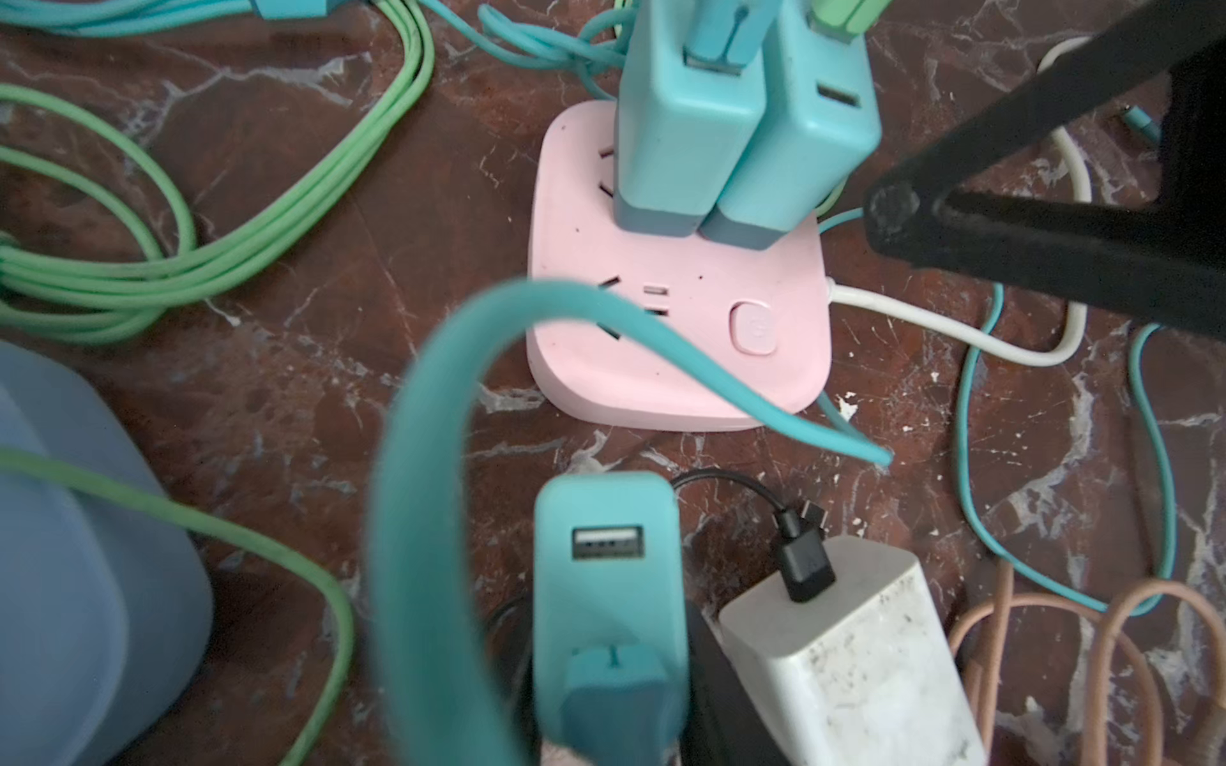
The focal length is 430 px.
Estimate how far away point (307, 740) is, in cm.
10.5
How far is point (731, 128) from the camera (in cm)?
9.3
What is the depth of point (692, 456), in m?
0.151
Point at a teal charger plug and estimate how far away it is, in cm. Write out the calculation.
Location: (610, 642)
Edge pixels: (533, 619), (684, 619)
Size in pixels = 684 - 533 = 151 px
Actual size: about 2.5 cm
Depth = focal length * actual size / size in pixels = 430 * 2.5 / 151 = 7.1 cm
